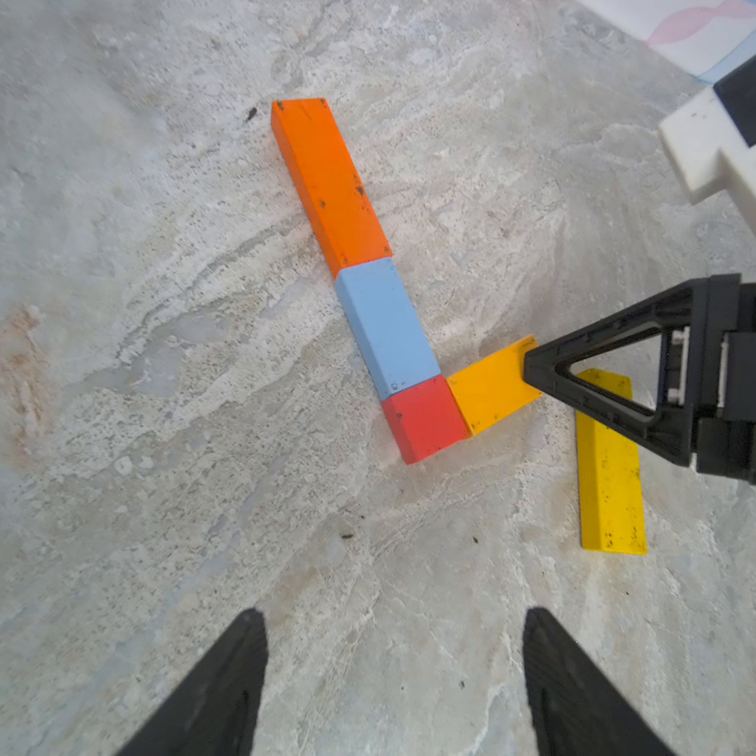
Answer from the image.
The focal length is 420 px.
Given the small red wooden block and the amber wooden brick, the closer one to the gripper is the small red wooden block.
